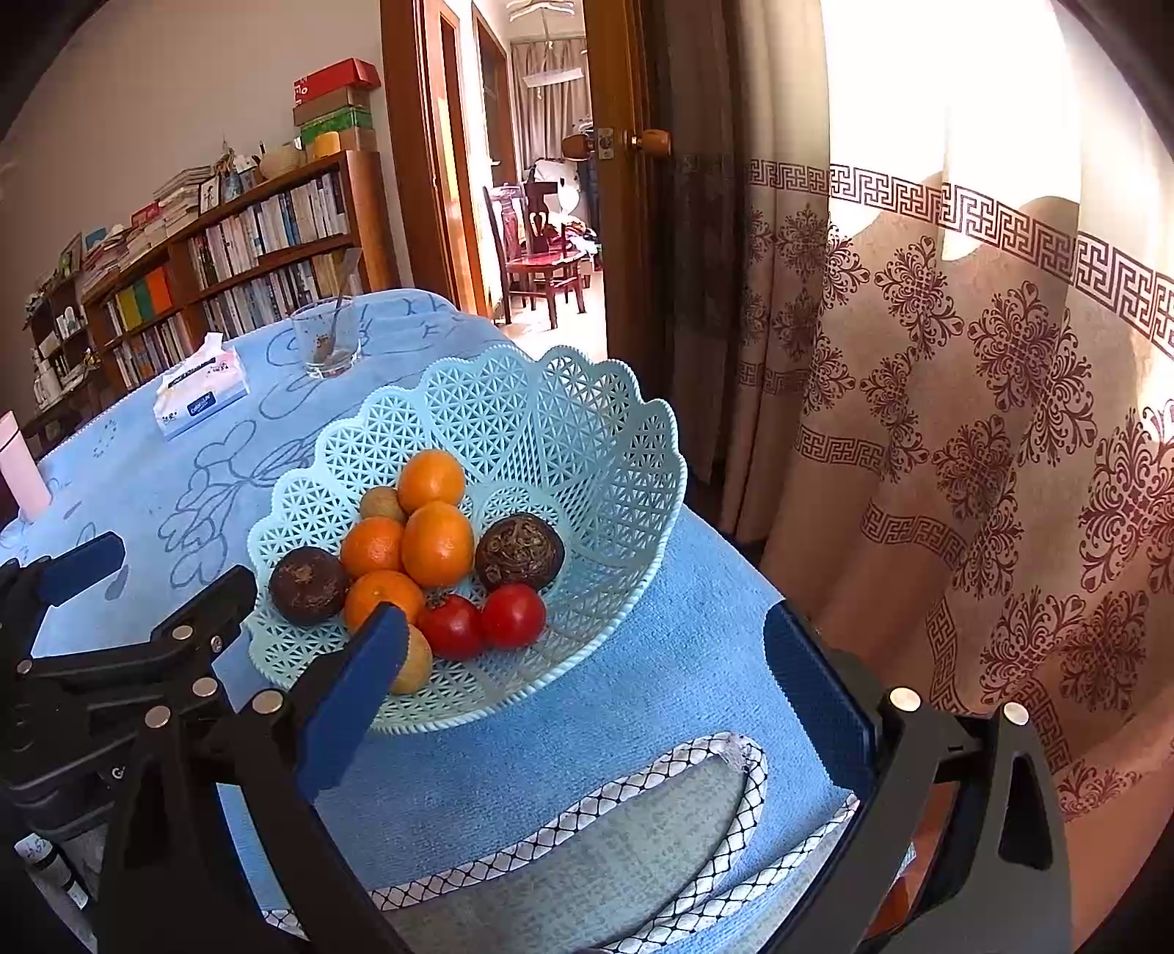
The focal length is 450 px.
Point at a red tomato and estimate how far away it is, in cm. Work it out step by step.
Pixel: (511, 614)
Edges: (513, 583), (513, 648)
Size in pixels = 648 − 583 = 65 px
Actual size ≈ 2.5 cm
Distance from the camera = focal length × actual size ÷ size in pixels = 450 × 2.5 ÷ 65 = 17.3 cm
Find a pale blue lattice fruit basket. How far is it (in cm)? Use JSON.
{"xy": [560, 439], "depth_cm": 24.3}
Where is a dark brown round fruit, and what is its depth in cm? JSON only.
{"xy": [307, 584], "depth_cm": 16.8}
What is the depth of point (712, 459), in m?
1.176
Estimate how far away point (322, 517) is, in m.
0.225
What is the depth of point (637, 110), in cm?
63.5
